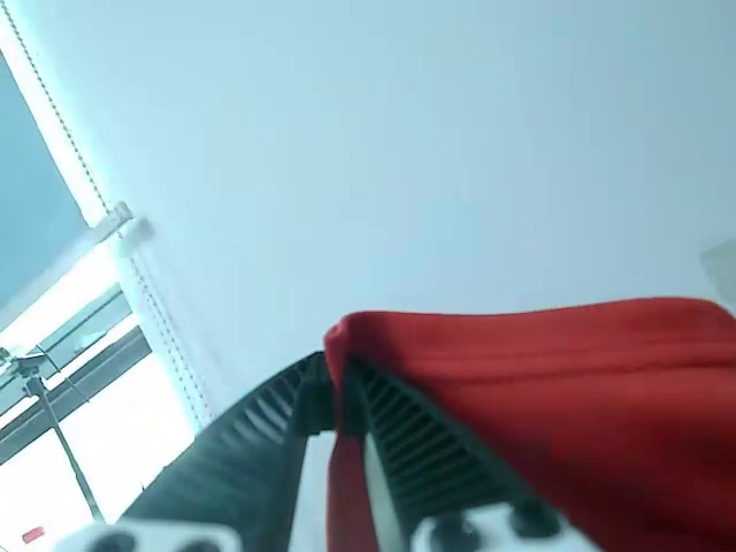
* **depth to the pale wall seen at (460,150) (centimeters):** 54.4
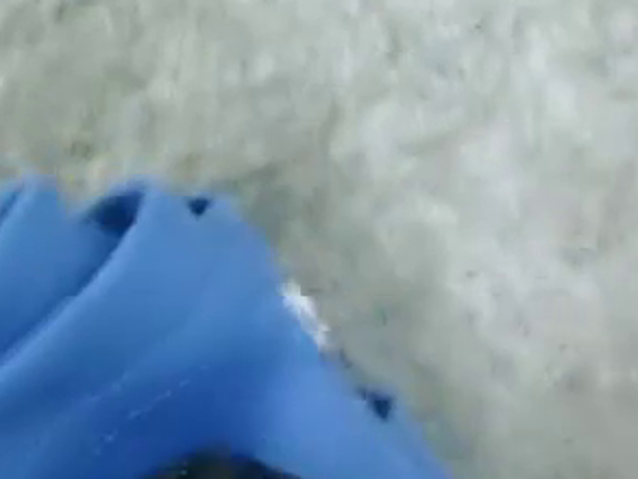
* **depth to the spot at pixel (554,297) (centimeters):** 15.5
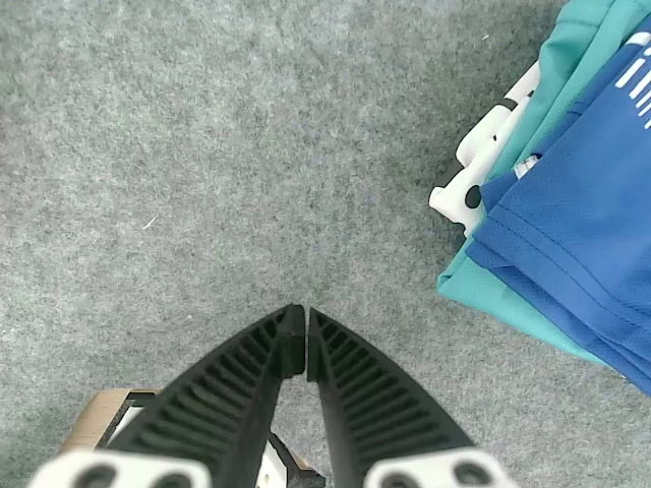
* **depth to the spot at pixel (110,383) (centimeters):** 24.9
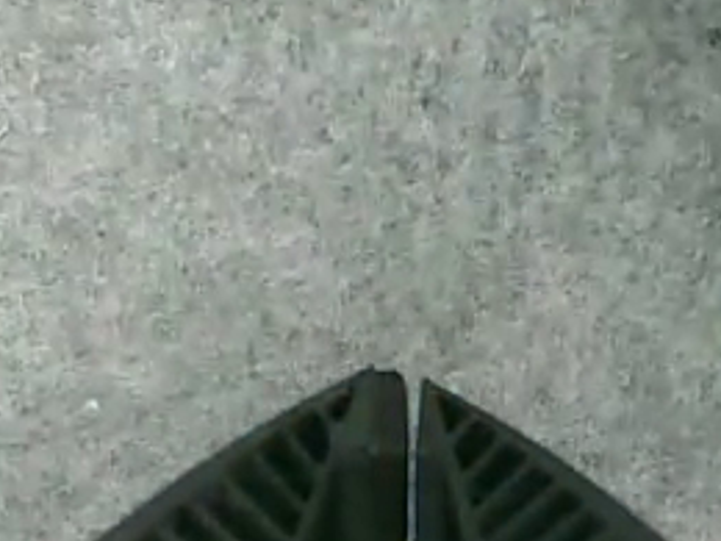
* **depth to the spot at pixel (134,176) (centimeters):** 24.0
